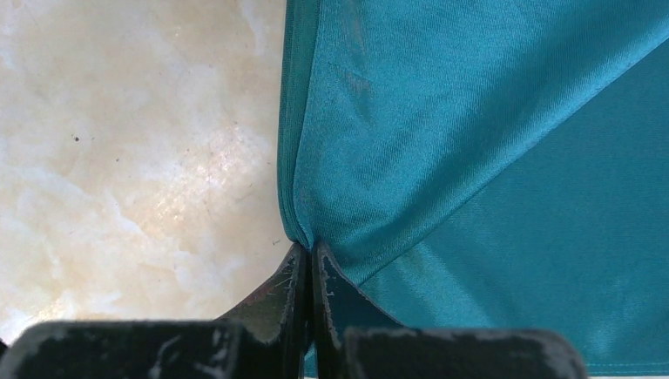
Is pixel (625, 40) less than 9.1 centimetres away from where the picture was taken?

No

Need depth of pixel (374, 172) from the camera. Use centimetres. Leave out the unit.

14.7

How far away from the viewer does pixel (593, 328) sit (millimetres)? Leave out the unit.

174

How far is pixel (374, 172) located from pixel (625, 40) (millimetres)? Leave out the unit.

106

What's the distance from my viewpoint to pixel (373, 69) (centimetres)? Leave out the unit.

14.4

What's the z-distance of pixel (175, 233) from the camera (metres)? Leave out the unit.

0.144

